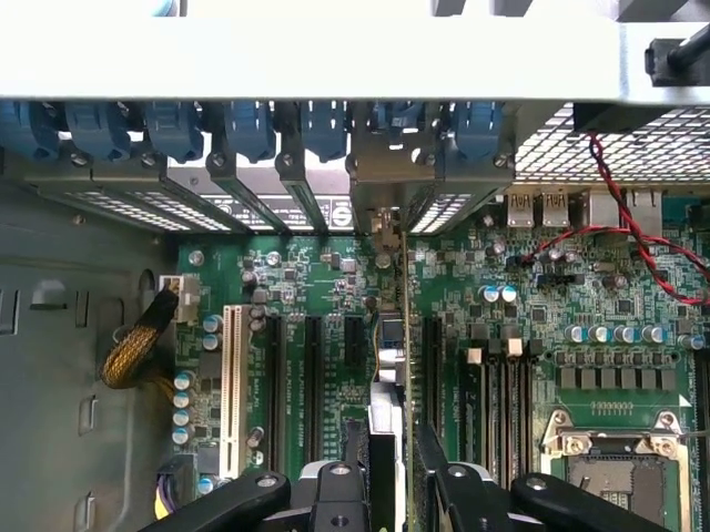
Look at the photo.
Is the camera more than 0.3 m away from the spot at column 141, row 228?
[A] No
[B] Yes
A
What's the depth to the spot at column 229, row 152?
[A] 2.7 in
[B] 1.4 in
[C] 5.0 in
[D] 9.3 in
C
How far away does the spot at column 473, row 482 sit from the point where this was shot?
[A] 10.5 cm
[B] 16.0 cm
A
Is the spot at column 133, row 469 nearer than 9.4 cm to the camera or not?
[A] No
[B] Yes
A
